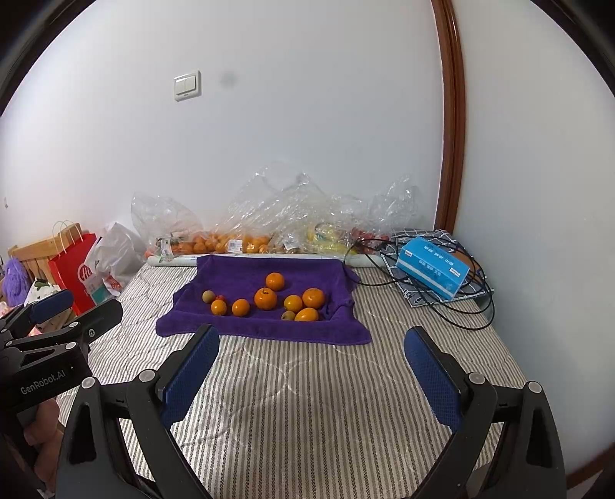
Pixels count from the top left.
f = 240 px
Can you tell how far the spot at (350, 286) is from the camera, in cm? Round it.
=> about 51 cm
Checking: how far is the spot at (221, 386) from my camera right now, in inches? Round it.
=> about 12 in
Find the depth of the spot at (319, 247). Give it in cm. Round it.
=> about 57 cm
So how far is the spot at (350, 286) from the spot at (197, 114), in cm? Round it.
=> about 64 cm
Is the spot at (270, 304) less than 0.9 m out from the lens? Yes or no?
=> yes
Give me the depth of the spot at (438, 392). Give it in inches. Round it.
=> about 3 in
